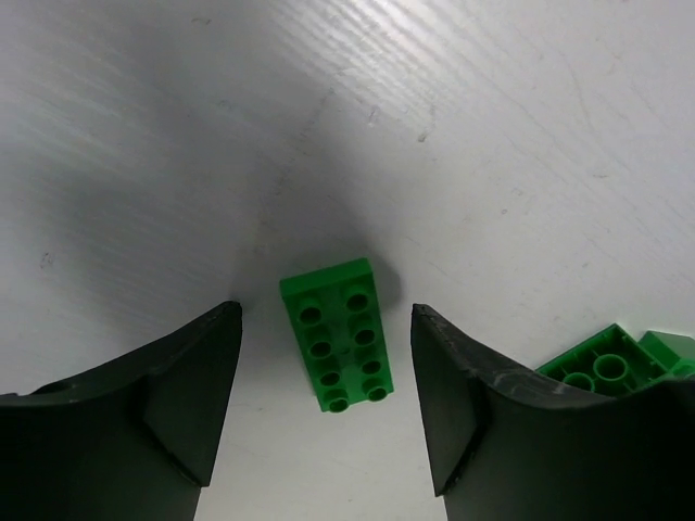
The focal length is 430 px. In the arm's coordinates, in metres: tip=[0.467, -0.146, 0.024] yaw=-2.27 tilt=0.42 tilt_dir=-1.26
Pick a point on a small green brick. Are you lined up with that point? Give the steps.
Small green brick: at (331, 303)
Where the gripper would land: (324, 312)
Error right in the picture ≈ 0.002 m
Error up in the picture ≈ 0.006 m
Picture right, in the arm's axes = (cos(yaw), sin(yaw)) = (cos(-2.27), sin(-2.27)) = (-0.644, -0.765)
Picture up, in the arm's axes = (-sin(yaw), cos(yaw)) = (0.765, -0.644)
Move = error right × picture right + error up × picture up = 0.002 × (-0.644, -0.765) + 0.006 × (0.765, -0.644) = (0.003, -0.005) m
Goal = tip + move = (0.467, -0.146) + (0.003, -0.005) = (0.470, -0.151) m
Distance to move = √(0.003² + (-0.005)²) = 0.006 m
Lined up (within 0.02 m)? 0.006 < 0.02, so yes
